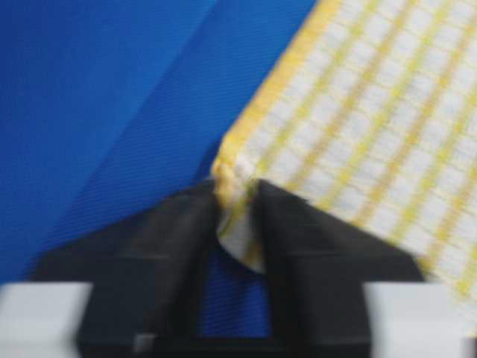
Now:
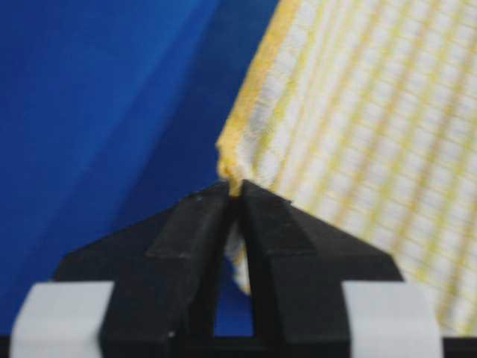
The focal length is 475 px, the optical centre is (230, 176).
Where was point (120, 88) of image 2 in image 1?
[178, 15]
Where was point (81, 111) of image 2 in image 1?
[130, 40]
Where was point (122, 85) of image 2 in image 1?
[181, 12]
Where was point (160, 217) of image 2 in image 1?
on the gripper
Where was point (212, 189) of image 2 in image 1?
on the gripper
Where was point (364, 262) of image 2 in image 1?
on the gripper
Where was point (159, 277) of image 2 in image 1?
on the gripper
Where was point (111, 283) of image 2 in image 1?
on the gripper
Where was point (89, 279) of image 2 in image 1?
on the gripper
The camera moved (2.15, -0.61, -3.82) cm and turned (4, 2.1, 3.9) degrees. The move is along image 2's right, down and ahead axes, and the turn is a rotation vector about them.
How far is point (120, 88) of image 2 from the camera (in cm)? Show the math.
In image 1: (178, 15)
Lens distortion: small
Without the rotation = (178, 15) rotated by (-4, -2.1, -3.9) degrees = (152, 55)
Disparity in y = 55 - 88 = -33 px
Pixels from centre = 55 - 176 = -121 px
Depth = (focal length × move down - pixels from centre × move ahead) / disparity = (475 × (-0.61) - (-121) × (-3.82)) / (-33) = (-289.75 - 462.22) / (-33) = -751.97 / (-33) = 22.8 cm
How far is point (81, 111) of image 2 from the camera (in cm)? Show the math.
In image 1: (130, 40)
Lens distortion: small
Without the rotation = (130, 40) rotated by (-4, -2.1, -3.9) degrees = (106, 82)
Disparity in y = 82 - 111 = -29 px
Pixels from centre = 82 - 176 = -94 px
Depth = (focal length × move down - pixels from centre × move ahead) / disparity = (475 × (-0.61) - (-94) × (-3.82)) / (-29) = (-289.75 - 359.08) / (-29) = -648.83 / (-29) = 22.4 cm
